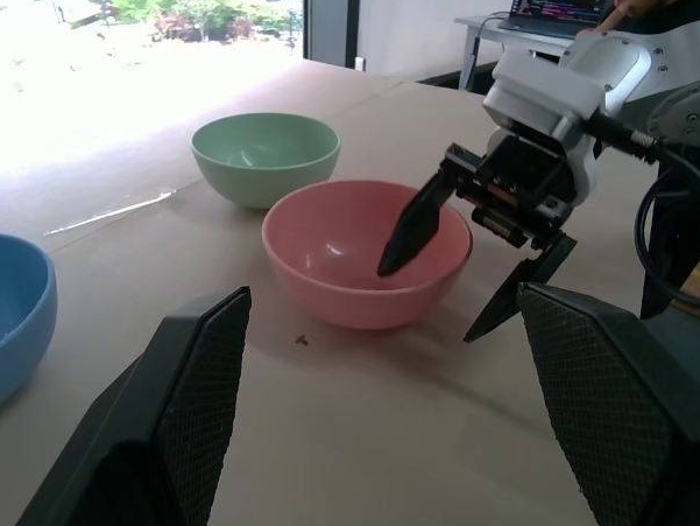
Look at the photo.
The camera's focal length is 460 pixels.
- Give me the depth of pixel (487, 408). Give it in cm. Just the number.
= 24.9
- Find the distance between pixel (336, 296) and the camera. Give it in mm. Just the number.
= 250
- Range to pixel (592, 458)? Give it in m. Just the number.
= 0.074
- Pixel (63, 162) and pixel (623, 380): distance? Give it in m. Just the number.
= 0.573
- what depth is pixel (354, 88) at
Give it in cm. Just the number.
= 76.6
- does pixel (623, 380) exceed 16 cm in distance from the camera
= No.
